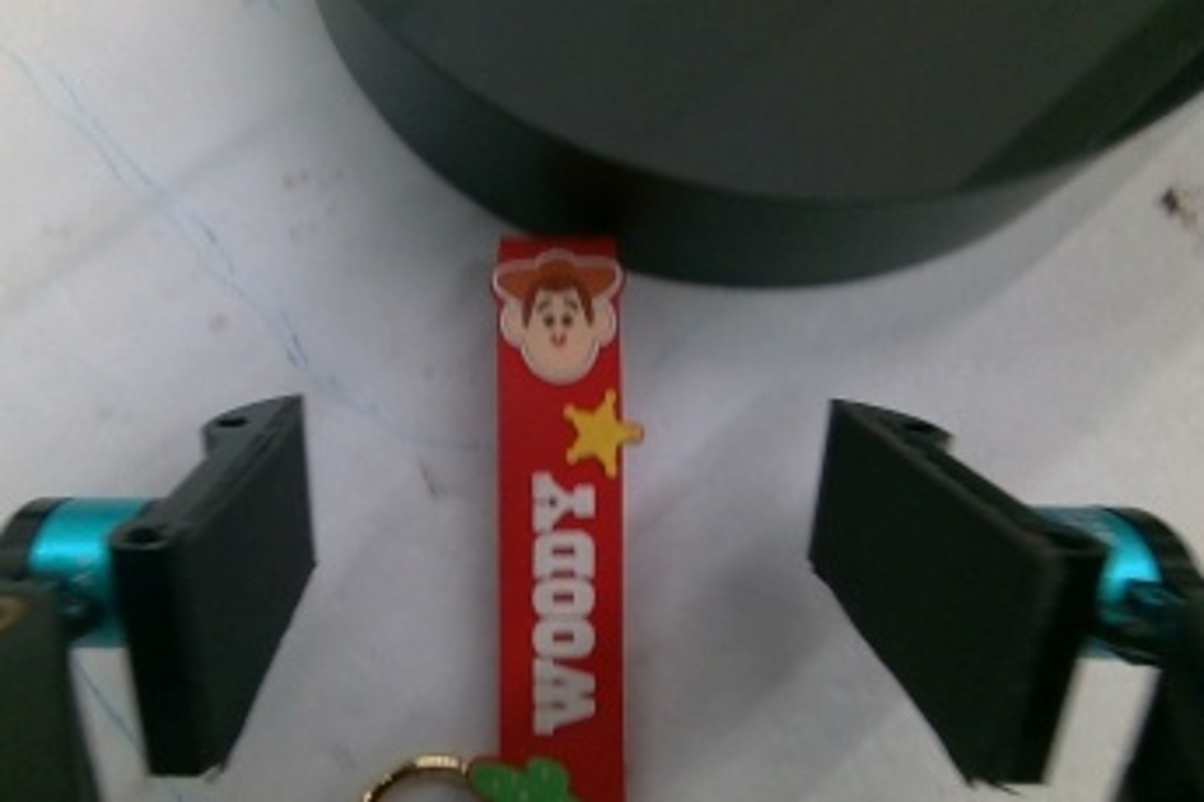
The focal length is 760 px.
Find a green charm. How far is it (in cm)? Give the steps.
Pixel: (530, 793)
Opposite edges: (477, 793), (572, 793)
Span in pixels = 572 - 477 = 95 px
Real span: about 1.2 cm
Distance from the camera = focal length * real span / span in pixels = 760 * 1.2 / 95 = 9.6 cm
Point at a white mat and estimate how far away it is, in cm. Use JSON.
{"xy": [12, 201], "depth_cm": 12.4}
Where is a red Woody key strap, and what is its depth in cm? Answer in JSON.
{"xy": [561, 516], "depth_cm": 9.9}
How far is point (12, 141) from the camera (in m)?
0.127
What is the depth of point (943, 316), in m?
0.119
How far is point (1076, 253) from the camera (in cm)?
12.1
